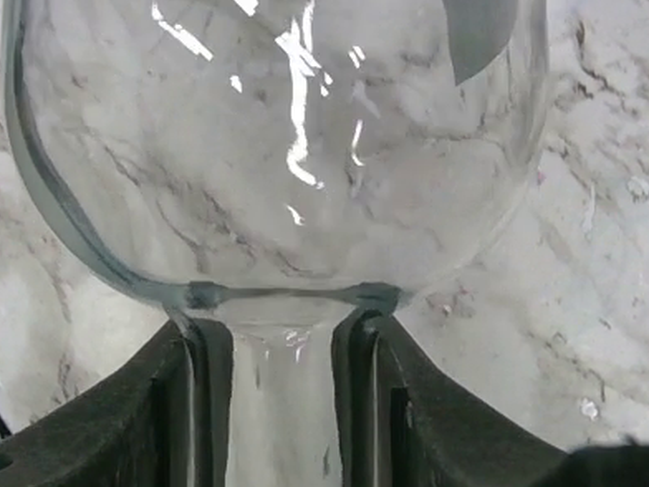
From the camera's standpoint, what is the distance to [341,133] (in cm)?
13.7

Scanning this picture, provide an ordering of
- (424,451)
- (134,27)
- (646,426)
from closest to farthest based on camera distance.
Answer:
(424,451), (134,27), (646,426)

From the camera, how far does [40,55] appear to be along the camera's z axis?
135mm

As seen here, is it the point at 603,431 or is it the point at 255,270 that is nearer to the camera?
the point at 255,270

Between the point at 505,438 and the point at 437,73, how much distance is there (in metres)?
0.077

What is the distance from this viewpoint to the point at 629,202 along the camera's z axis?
236 mm

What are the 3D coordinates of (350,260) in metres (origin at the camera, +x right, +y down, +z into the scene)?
(0.005, 0.003, 0.142)

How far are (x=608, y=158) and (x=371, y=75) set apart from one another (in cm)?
13.6

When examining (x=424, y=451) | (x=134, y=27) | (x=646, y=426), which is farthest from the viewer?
(x=646, y=426)

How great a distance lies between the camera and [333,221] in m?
0.141

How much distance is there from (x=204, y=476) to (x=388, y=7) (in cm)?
8.8

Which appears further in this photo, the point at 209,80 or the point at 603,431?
the point at 603,431

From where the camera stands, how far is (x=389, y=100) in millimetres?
136

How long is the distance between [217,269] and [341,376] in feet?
0.110

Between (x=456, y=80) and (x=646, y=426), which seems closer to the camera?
(x=456, y=80)

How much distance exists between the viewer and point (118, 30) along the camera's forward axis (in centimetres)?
13.3

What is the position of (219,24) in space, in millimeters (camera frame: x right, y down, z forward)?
(-19, -40, 132)

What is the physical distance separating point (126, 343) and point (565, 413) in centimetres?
14.8

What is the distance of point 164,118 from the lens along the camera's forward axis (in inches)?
5.37

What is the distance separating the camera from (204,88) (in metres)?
0.135

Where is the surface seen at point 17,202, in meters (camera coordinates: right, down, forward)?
(-0.117, -0.015, 0.272)

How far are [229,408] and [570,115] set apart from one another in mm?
174

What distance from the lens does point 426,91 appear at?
137mm
